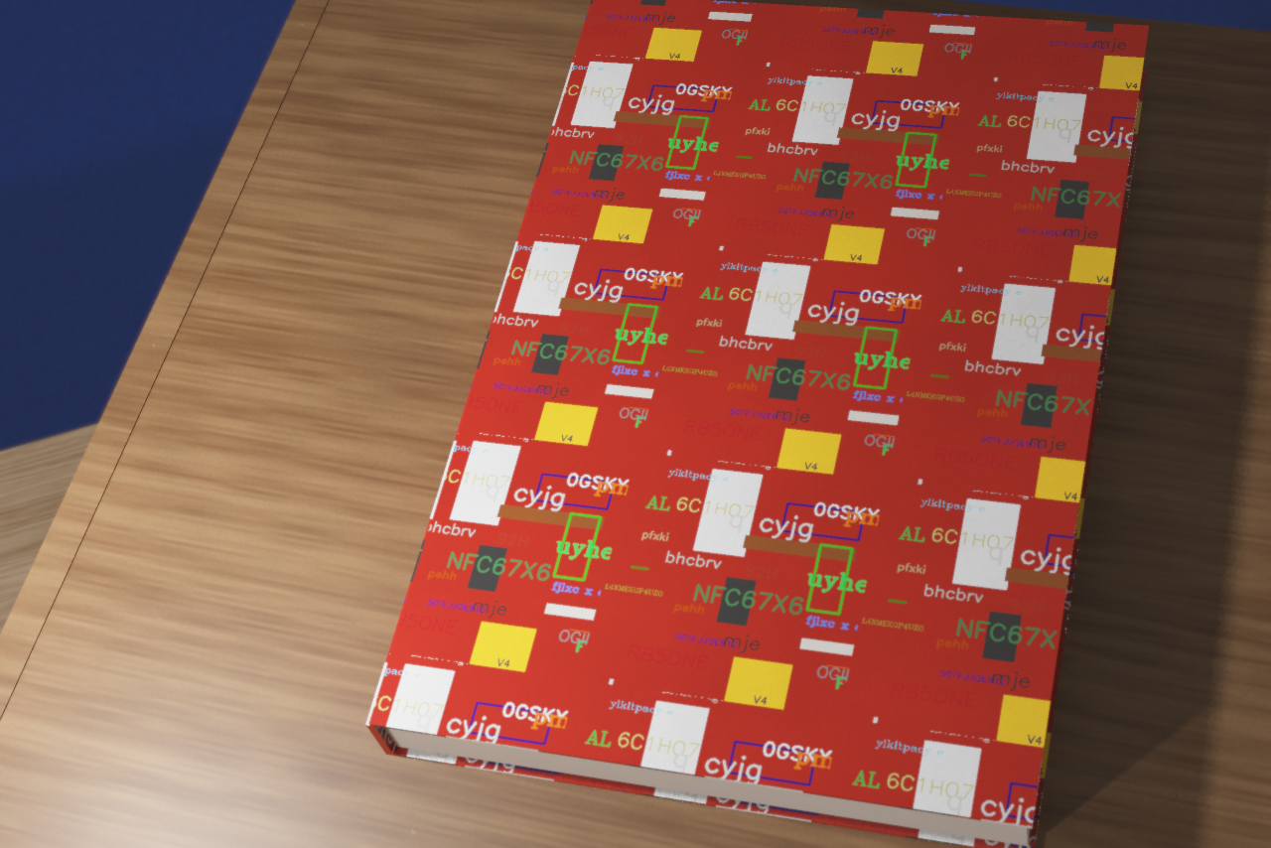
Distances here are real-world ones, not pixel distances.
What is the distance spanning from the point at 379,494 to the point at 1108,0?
6.160ft

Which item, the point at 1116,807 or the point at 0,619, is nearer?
the point at 1116,807

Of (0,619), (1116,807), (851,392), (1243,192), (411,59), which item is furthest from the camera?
(0,619)

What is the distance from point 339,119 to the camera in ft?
2.001

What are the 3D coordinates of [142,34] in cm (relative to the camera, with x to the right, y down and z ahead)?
(-57.4, -45.3, 249.2)

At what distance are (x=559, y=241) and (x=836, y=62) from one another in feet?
0.291

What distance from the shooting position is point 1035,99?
1.796 feet

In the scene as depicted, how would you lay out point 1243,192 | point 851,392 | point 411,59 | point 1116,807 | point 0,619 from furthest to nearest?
point 0,619 > point 411,59 > point 1243,192 > point 851,392 > point 1116,807

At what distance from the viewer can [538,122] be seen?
0.596m

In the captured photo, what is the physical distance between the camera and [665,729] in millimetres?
474

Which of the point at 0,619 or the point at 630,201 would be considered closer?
the point at 630,201

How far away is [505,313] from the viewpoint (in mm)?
541

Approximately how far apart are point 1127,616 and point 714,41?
0.635 ft

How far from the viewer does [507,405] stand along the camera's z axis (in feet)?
1.727

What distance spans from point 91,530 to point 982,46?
10.35 inches

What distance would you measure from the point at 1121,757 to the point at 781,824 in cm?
7.6

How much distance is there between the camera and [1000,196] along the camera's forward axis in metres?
0.534

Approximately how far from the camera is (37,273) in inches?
91.70

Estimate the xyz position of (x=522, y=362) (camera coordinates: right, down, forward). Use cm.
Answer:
(-2.8, -1.5, 53.2)

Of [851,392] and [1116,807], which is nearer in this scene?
[1116,807]

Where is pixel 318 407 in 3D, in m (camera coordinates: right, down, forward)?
(-0.083, -0.004, 0.559)

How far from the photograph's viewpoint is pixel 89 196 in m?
2.375

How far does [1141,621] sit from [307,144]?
0.886 ft
